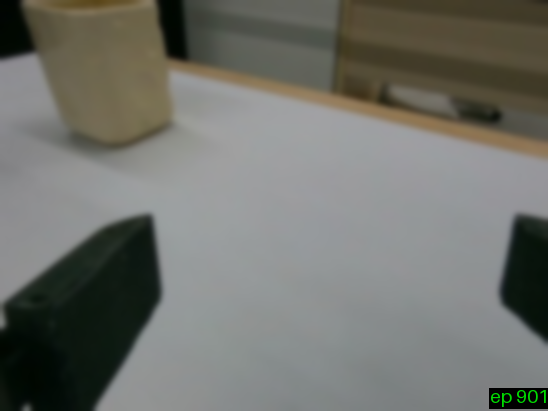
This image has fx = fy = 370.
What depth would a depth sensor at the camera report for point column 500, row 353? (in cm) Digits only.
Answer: 17.2
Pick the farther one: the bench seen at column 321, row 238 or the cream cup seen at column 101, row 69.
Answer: cream cup
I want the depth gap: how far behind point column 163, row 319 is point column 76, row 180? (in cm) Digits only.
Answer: 10.4
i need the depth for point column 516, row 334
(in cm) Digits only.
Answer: 18.0
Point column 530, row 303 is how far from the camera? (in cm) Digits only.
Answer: 7.5
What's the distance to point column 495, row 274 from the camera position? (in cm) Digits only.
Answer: 21.3
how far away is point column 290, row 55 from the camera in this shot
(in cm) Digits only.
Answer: 153.3
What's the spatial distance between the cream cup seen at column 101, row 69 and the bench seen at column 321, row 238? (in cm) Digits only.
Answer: 21.3
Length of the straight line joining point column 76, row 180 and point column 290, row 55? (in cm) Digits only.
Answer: 139.4
